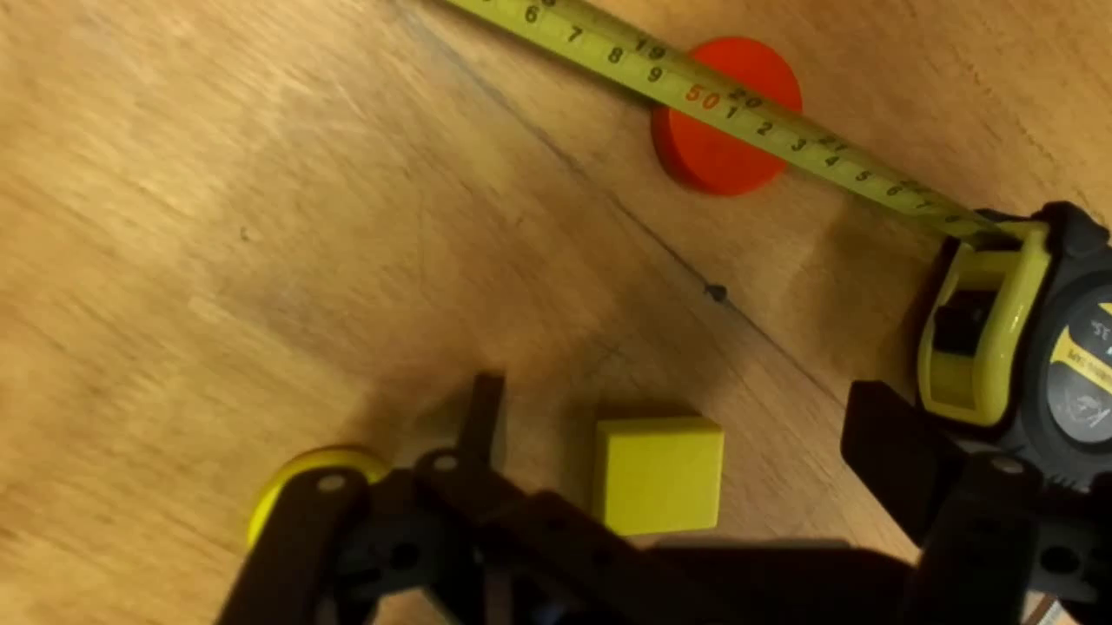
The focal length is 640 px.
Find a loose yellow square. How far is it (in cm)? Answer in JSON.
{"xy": [663, 476], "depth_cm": 16.1}
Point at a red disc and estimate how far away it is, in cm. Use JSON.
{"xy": [725, 156], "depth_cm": 15.3}
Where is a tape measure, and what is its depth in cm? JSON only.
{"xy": [1076, 365], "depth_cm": 15.7}
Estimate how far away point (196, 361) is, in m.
0.14
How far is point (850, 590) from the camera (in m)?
0.09
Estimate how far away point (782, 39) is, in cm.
16.2
